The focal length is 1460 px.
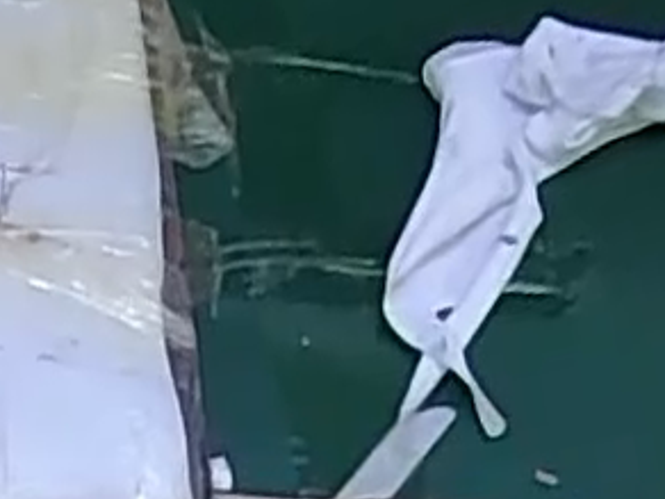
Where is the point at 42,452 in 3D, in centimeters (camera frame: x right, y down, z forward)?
(-10.0, 7.0, 50.1)

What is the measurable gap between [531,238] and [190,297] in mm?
142

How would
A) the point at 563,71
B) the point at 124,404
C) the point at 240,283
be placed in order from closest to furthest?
1. the point at 124,404
2. the point at 240,283
3. the point at 563,71

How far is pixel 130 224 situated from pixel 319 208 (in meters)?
0.083

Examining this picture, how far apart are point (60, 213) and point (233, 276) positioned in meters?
0.073

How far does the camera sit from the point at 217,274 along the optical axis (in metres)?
0.573

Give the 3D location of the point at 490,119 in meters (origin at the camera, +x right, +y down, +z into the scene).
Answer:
(0.067, -0.056, 0.633)

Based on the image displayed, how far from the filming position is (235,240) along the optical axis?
58.5 centimetres

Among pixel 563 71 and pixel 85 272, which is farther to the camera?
pixel 563 71

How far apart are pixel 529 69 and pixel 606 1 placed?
4.43 inches

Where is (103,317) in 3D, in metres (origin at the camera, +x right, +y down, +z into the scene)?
(-0.085, 0.026, 0.541)

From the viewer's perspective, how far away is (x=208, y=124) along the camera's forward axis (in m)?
0.624

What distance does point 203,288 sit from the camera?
1.859 feet

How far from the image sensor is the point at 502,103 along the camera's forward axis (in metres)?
0.648

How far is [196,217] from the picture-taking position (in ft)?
1.926

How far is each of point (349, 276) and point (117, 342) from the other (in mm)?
102

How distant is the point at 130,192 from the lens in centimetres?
57.4

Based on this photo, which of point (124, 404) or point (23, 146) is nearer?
point (124, 404)

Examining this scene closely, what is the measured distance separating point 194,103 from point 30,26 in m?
0.083

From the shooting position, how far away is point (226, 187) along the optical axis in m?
0.604

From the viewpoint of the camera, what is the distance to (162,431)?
0.516 m

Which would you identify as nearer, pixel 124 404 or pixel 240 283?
pixel 124 404

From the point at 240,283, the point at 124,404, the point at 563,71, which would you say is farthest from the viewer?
the point at 563,71
